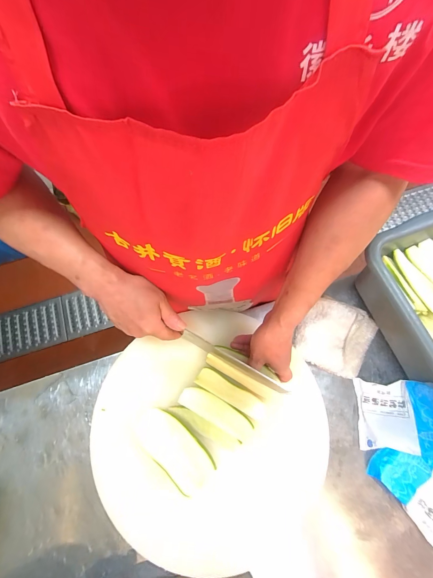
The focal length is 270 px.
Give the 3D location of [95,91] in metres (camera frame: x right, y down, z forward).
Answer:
(-0.072, -0.118, 0.161)

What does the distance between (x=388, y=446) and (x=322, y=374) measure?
0.507 ft

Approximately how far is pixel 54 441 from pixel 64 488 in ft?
0.276

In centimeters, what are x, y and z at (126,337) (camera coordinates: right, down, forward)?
(-48.0, 25.8, 143.3)

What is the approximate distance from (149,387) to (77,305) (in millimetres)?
1113

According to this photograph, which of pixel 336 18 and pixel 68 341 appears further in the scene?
pixel 68 341

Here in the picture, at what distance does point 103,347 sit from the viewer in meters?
1.414

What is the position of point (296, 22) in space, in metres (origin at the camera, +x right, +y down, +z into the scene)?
(0.044, -0.146, 0.148)

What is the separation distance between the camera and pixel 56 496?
0.499 meters

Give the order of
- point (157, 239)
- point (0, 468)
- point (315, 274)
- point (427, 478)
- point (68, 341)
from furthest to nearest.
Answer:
1. point (68, 341)
2. point (0, 468)
3. point (427, 478)
4. point (315, 274)
5. point (157, 239)

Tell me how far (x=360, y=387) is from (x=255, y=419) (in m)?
0.227

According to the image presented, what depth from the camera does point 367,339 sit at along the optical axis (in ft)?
1.849

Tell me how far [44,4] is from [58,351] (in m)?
1.506

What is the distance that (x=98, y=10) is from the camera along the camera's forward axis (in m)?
0.134

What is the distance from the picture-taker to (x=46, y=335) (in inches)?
54.59

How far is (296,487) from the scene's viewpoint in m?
0.474

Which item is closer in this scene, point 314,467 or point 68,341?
point 314,467

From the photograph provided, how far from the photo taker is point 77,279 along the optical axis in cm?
35.7

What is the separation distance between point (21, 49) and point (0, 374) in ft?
5.293

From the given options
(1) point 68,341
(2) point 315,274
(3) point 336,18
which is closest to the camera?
(3) point 336,18

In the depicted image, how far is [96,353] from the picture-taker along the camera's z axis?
4.574ft

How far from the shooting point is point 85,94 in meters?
0.162
